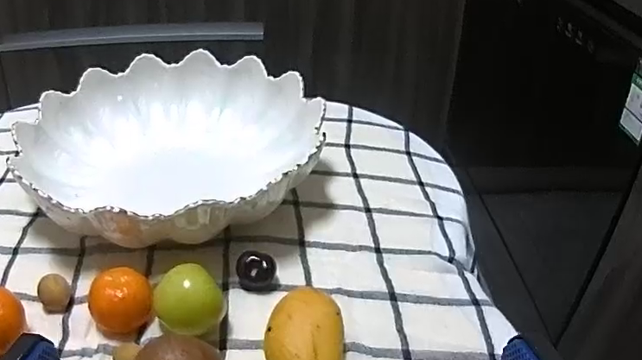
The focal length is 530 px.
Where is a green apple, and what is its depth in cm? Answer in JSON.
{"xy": [187, 297], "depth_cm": 32.8}
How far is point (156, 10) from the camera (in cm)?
101.4
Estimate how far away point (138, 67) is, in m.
0.568
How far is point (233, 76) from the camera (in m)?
0.570
